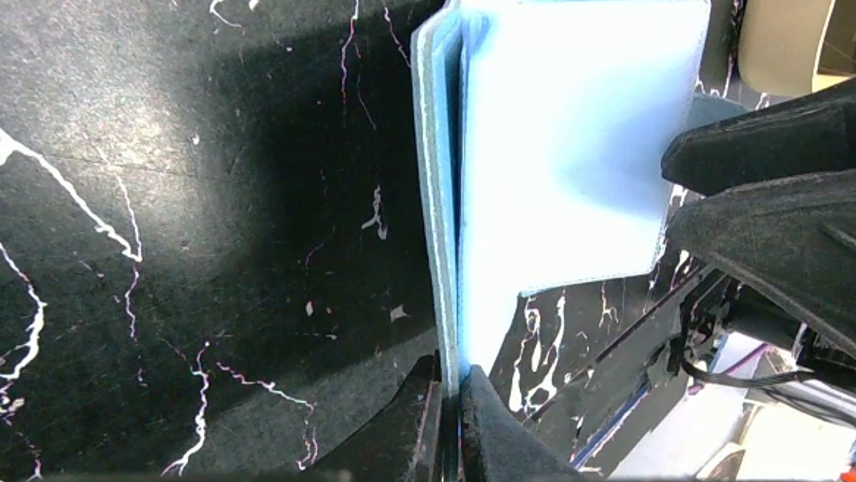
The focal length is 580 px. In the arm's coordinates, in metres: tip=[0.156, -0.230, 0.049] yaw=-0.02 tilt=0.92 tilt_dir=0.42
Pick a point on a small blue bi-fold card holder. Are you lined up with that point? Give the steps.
Small blue bi-fold card holder: pixel (555, 83)
Where the gripper would land if lowered vertically: (362, 324)
Error right in the picture ≈ 0.059 m
Error up in the picture ≈ 0.062 m
Picture right, in the arm's axes = (cos(yaw), sin(yaw)) = (cos(-0.02), sin(-0.02)) = (1.000, -0.020)
Picture up, in the arm's axes = (-sin(yaw), cos(yaw)) = (0.020, 1.000)
Move = error right * picture right + error up * picture up = 0.059 * (1.000, -0.020) + 0.062 * (0.020, 1.000) = (0.060, 0.061) m
Goal = tip + move = (0.156, -0.230) + (0.060, 0.061) = (0.216, -0.169) m
Distance to move = sqrt(0.060^2 + 0.061^2) = 0.086 m
Lined up (within 0.02 m)? 0.086 >= 0.02, so no
